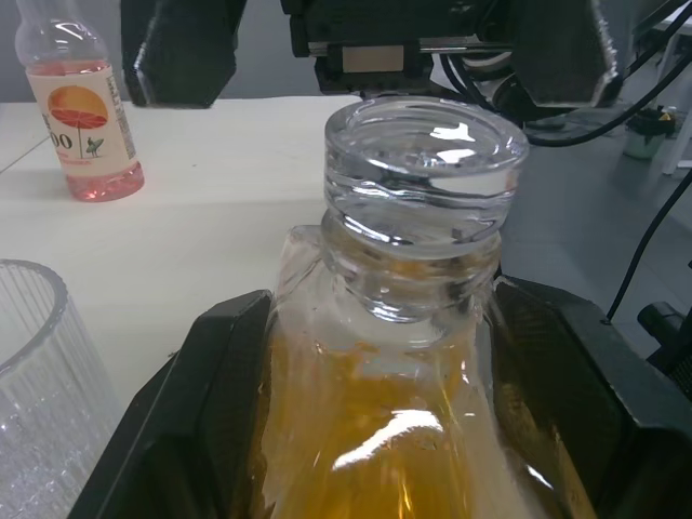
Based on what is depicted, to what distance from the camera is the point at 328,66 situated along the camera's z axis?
121 mm

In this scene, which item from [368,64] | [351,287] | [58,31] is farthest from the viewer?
[58,31]

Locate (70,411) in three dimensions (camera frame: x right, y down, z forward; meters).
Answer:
(-0.079, 0.042, 0.122)

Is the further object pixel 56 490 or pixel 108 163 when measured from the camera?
pixel 108 163

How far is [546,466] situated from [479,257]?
0.04 metres

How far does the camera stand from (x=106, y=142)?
342 mm

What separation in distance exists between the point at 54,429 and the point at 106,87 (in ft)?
0.99

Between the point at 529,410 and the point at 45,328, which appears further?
the point at 45,328

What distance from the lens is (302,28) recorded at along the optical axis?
0.387ft

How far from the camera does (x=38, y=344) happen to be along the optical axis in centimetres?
10.6

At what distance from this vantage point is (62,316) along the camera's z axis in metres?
0.11

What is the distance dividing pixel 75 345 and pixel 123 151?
285mm

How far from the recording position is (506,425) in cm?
7.7

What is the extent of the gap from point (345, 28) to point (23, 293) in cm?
12.5

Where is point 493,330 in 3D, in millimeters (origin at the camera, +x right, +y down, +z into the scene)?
(28, 13, 81)

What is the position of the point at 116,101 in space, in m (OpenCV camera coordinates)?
(-0.186, -0.132, 0.341)

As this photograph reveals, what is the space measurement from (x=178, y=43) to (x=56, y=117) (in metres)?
0.32

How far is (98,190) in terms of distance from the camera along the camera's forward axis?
1.160 feet

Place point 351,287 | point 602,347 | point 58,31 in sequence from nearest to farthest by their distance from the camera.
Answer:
point 602,347 < point 351,287 < point 58,31

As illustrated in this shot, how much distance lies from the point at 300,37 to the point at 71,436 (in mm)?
132

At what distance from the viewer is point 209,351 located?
0.216ft

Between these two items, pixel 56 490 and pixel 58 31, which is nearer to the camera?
pixel 56 490

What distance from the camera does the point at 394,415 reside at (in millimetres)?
77
